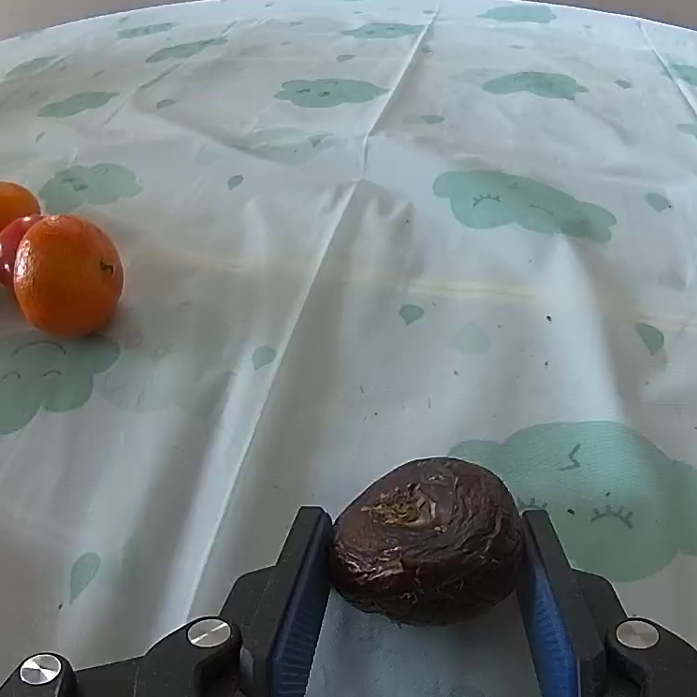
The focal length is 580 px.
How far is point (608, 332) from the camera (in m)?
0.172
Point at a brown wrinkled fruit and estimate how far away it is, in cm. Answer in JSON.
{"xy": [429, 541], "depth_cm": 10.0}
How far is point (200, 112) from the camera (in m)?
0.281
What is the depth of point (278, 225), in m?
0.206
